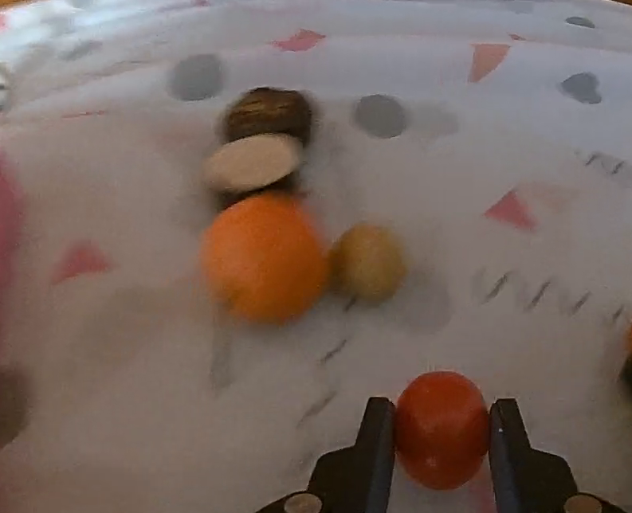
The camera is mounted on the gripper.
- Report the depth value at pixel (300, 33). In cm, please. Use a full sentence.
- The estimated depth of pixel (300, 33) from the camera is 30.5 centimeters.
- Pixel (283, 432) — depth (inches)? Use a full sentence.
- Looking through the camera, pixel (283, 432) is about 5.5 inches away.
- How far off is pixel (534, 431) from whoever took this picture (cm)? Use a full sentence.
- The z-distance from the camera to pixel (534, 431) is 13.7 centimeters.
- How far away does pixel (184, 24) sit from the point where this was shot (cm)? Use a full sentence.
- Looking through the camera, pixel (184, 24) is about 31.3 centimeters away.
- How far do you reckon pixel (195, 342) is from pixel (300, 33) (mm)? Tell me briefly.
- Straight-line distance, pixel (195, 342) to pixel (300, 33): 229 millimeters.
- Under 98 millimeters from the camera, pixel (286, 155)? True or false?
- False
